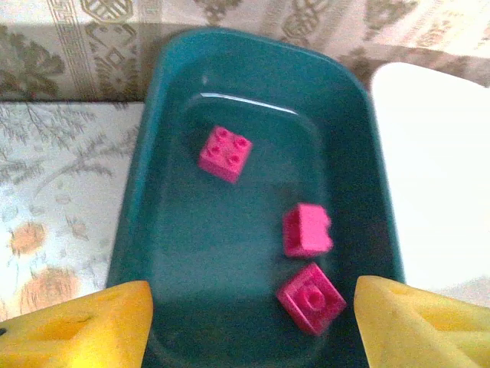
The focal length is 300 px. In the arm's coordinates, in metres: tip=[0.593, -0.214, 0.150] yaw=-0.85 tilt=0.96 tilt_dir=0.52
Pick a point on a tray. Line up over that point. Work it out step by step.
Tray: pixel (154, 130)
Going straight down, the gripper lands at: (201, 318)
Gap right in the picture ≈ -0.044 m
Gap up in the picture ≈ 0.106 m
Picture right, in the arm's axes = (cos(yaw), sin(yaw)) = (cos(-0.85), sin(-0.85)) = (0.660, -0.751)
Picture up, in the arm's axes = (-sin(yaw), cos(yaw)) = (0.751, 0.660)
Move = gap right · picture right + gap up · picture up = -0.044 · (0.660, -0.751) + 0.106 · (0.751, 0.660) = (0.051, 0.103) m
Goal = tip + move = (0.593, -0.214) + (0.051, 0.103) = (0.644, -0.111) m
Length of the move = √(0.051² + 0.103²) = 0.115 m
Lined up before moving (within 0.02 m)? 0.115 ≥ 0.02, so no
